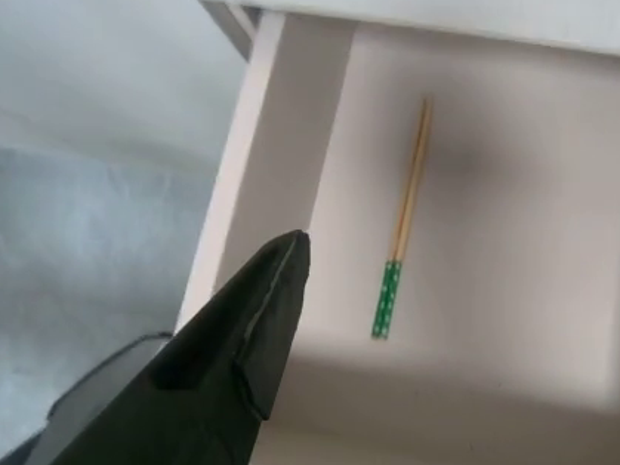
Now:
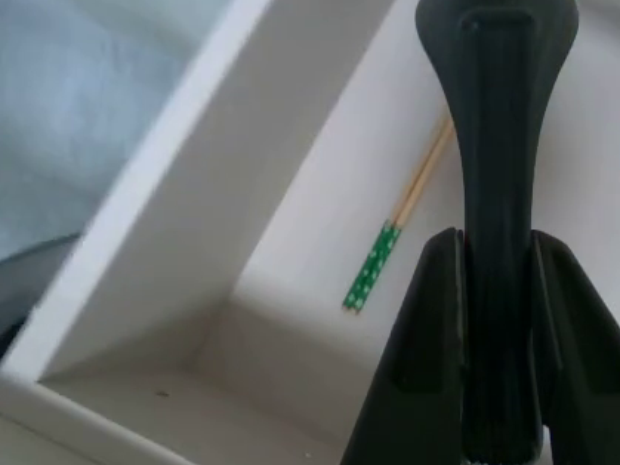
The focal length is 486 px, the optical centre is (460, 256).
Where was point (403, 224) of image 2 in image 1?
[401, 258]
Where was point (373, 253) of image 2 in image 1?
[384, 288]
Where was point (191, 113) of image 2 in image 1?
[219, 224]
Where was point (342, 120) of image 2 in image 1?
[328, 188]
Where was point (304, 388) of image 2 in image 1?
[358, 414]
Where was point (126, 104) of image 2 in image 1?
[134, 219]
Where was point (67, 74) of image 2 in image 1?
[77, 208]
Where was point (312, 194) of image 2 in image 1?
[321, 255]
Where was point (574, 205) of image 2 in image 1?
[538, 201]
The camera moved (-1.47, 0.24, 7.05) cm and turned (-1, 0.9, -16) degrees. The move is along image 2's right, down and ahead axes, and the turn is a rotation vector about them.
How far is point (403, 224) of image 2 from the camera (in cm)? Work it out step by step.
In image 1: (401, 258)
Lens distortion: small
Without the rotation = (401, 258) rotated by (1, -0.9, 16) degrees = (396, 232)
Parallax in y = 232 - 224 = 8 px, too small to triangulate
Depth by eye ≈ 39.8 cm
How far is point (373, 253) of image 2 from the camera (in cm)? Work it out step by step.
In image 1: (384, 288)
Lens distortion: small
Without the rotation = (384, 288) rotated by (1, -0.9, 16) degrees = (372, 256)
Parallax in y = 256 - 253 = 3 px, too small to triangulate
Depth by eye ≈ 39.2 cm
